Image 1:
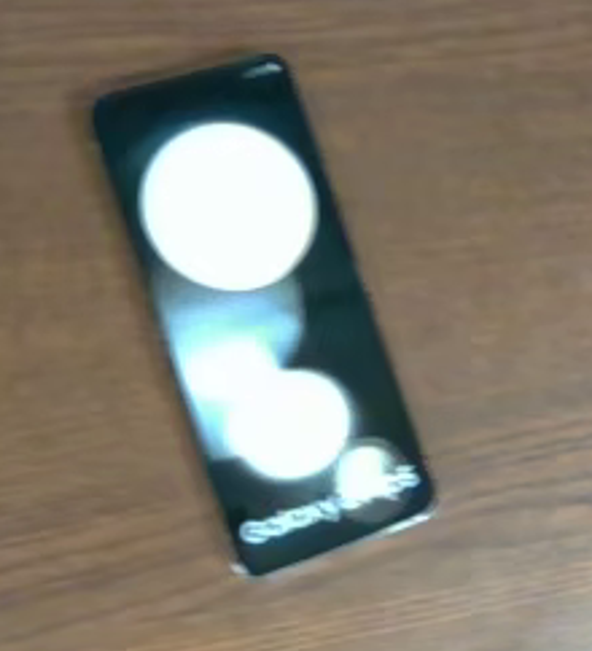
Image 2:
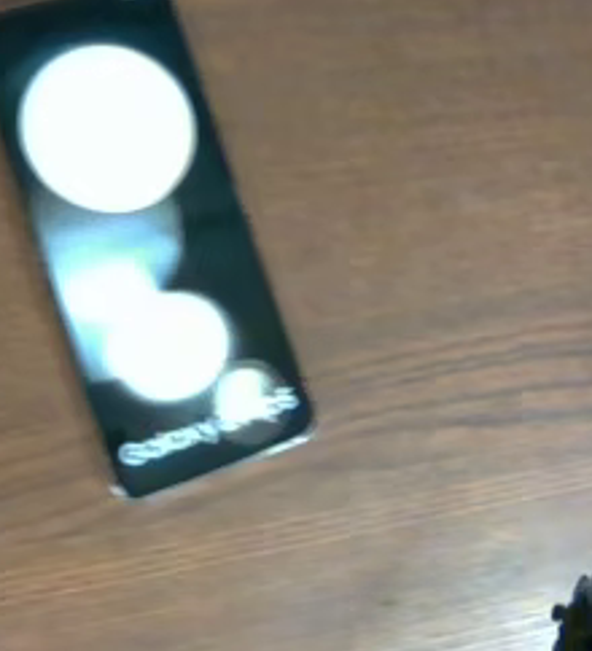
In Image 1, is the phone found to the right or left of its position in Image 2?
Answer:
Right.
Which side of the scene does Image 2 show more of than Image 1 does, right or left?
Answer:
Right.
